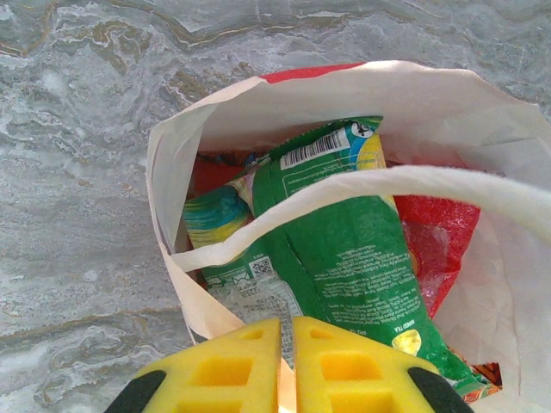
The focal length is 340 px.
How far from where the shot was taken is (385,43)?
16.74 inches

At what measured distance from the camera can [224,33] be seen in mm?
348

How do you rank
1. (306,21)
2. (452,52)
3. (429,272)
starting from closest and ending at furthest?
(429,272), (306,21), (452,52)

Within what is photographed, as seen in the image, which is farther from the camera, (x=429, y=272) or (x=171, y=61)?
(x=171, y=61)

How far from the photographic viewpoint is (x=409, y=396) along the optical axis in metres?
0.054

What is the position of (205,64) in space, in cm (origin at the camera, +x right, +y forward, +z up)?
(-7.5, 34.0, 14.4)

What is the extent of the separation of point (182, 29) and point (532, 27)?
55.0 centimetres

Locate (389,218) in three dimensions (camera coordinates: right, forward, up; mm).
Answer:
(51, 156, -5)

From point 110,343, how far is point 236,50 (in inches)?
12.23

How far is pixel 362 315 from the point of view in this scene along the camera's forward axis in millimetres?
150

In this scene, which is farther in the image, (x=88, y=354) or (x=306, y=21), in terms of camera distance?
(x=306, y=21)

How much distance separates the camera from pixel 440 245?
184 millimetres

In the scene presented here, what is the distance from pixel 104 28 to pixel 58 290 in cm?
23.8

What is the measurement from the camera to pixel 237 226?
17.9 centimetres

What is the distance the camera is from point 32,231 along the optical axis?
0.282 meters

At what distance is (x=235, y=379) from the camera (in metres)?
0.071

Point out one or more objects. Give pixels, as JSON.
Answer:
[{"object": "white-and-red paper bag", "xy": [362, 85]}]

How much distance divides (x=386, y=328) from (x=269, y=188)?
0.278 feet
